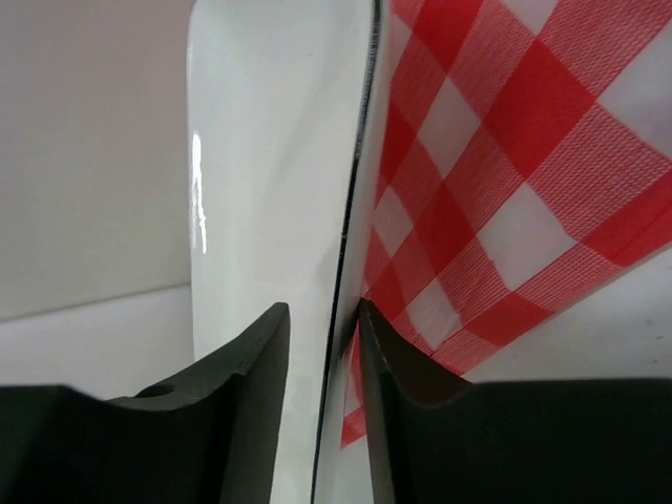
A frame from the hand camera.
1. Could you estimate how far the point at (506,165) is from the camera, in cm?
I'd estimate 14.5 cm.
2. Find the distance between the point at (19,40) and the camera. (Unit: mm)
Its depth is about 326 mm.
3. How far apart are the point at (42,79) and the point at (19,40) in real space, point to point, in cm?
I get 3.8 cm.
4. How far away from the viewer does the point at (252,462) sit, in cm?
That's 8.1 cm.
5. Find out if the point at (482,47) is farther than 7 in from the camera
no
